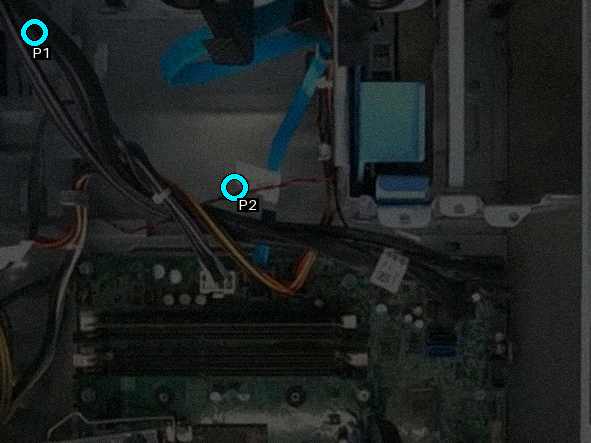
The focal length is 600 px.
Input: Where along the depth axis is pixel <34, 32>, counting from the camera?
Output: 0.237 m
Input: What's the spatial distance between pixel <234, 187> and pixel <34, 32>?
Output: 0.146 m
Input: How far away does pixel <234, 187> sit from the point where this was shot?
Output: 0.358 m
